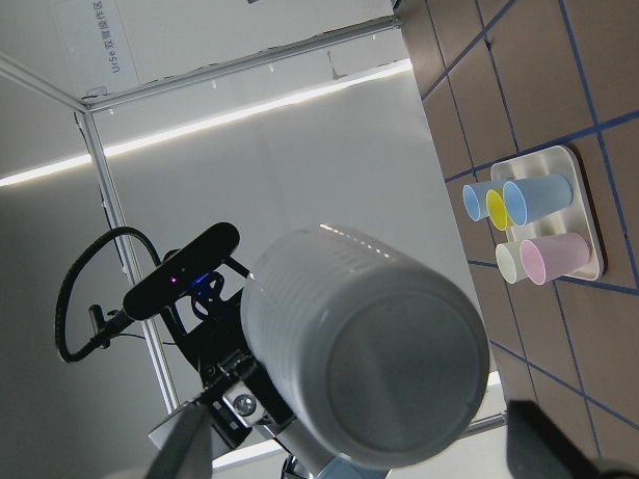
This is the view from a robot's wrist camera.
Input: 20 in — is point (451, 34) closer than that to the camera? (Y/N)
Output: N
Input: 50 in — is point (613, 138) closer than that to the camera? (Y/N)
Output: Y
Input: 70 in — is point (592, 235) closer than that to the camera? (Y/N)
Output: Y
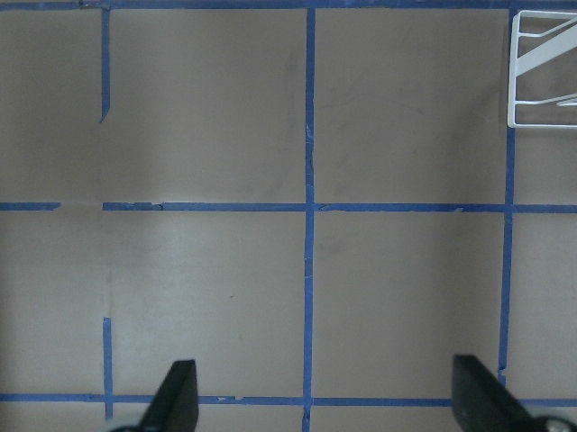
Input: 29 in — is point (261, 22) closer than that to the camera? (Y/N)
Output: Y
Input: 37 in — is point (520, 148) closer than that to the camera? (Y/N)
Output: Y
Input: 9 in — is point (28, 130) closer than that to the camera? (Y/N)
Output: N
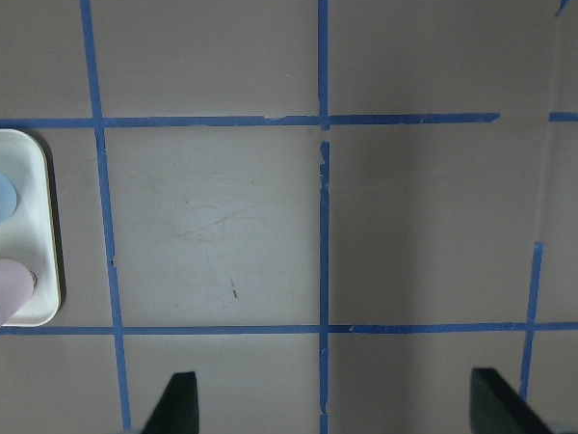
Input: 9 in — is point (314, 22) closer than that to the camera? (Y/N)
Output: N
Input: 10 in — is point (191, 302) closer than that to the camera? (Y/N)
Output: N
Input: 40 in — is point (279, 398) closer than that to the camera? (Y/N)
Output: Y
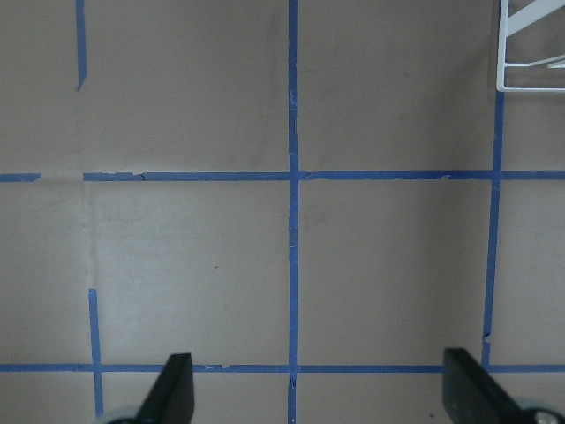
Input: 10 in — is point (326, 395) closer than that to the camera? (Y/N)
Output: N
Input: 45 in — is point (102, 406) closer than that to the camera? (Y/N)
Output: Y
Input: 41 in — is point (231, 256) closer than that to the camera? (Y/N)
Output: Y
